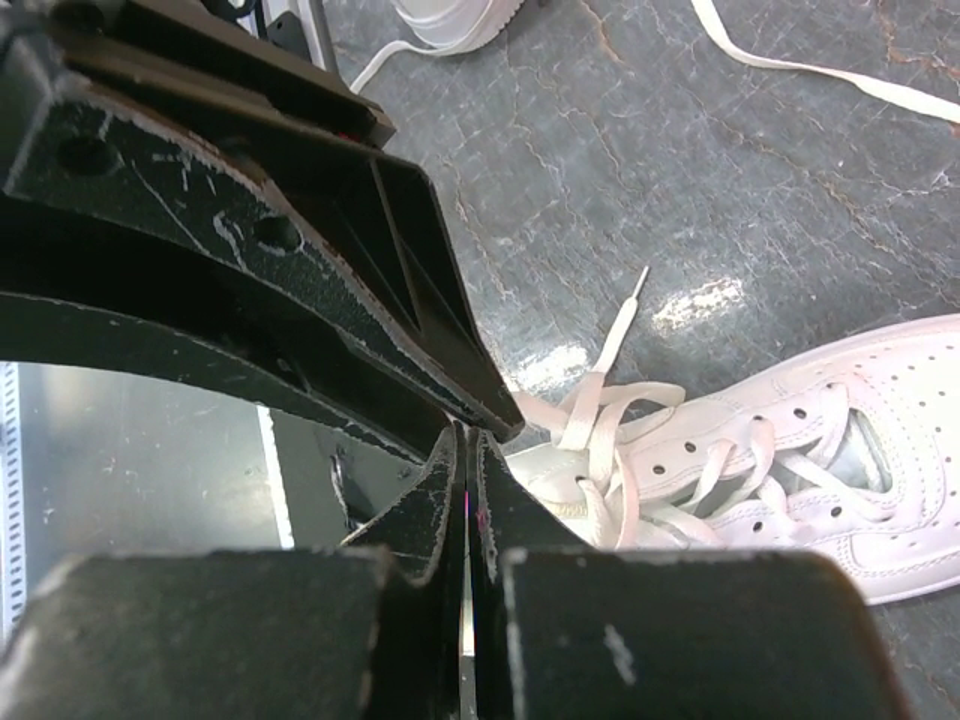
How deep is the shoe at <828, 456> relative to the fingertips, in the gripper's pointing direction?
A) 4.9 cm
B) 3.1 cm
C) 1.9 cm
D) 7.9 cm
C
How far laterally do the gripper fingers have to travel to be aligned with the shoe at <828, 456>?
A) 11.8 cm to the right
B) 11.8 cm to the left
A
